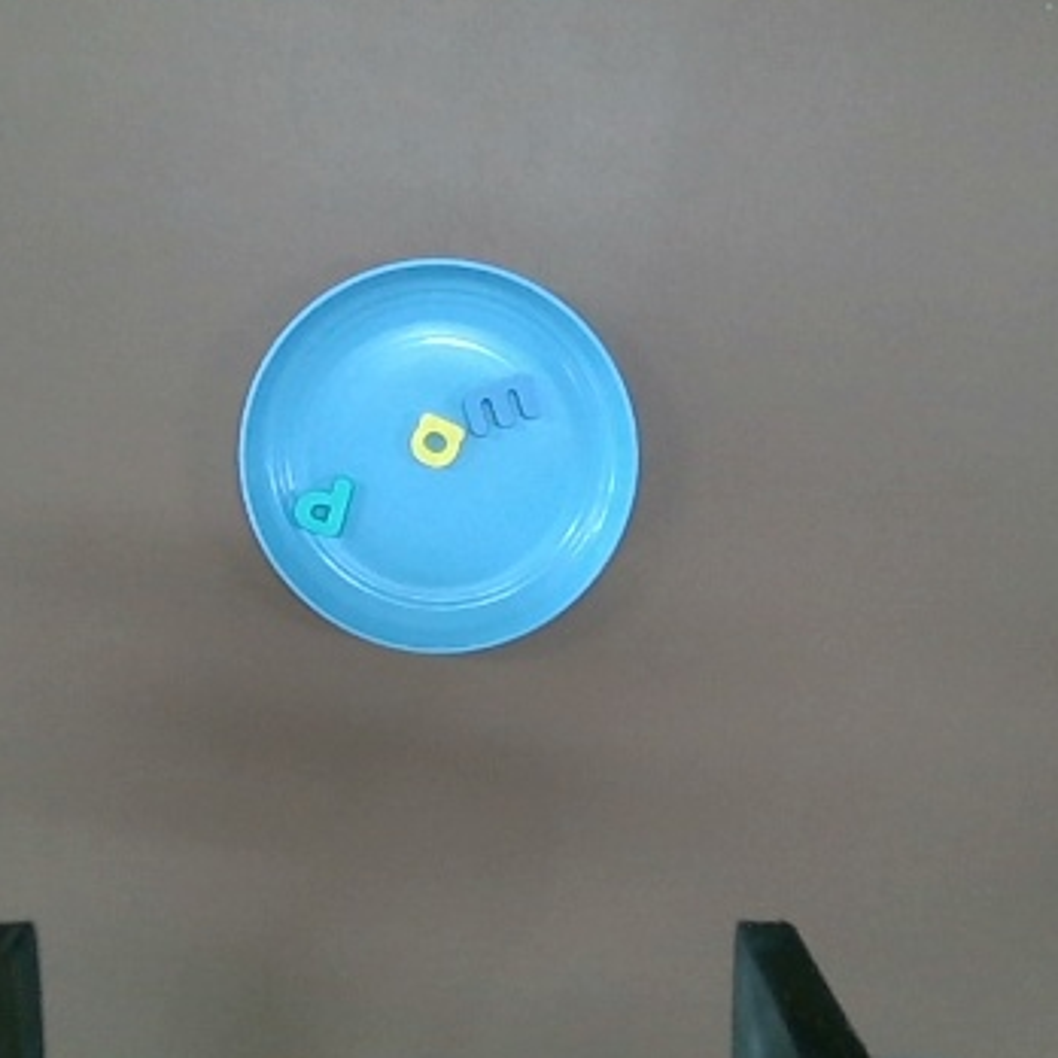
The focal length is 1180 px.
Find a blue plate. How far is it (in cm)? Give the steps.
Location: (445, 533)
Edge pixels: (241, 456), (636, 456)
Size in pixels = 636 − 241 = 395 px
True size ≈ 19.6 cm
Distance from the camera = focal length × true size / size in pixels = 1180 × 19.6 / 395 = 58.6 cm
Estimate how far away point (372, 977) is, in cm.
65.8
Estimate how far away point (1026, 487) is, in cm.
61.9
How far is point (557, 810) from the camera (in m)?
0.644
